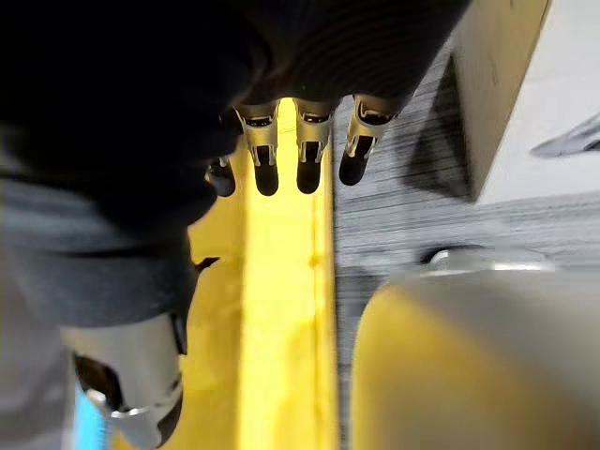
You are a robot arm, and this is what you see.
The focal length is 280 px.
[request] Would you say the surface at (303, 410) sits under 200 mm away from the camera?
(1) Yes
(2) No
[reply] 2
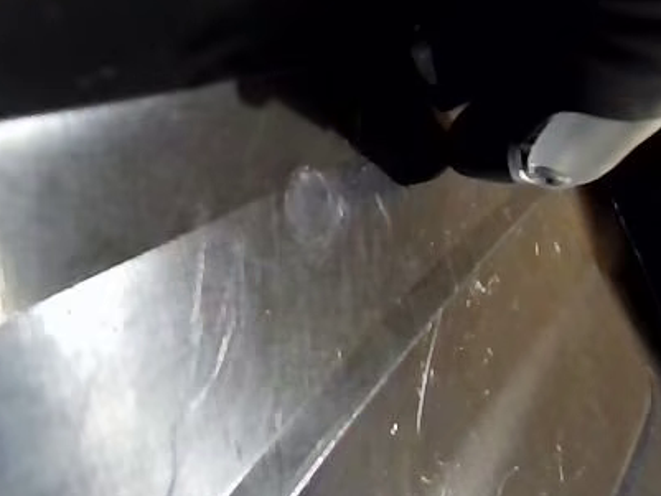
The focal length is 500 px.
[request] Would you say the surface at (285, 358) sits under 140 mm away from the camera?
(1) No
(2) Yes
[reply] 2
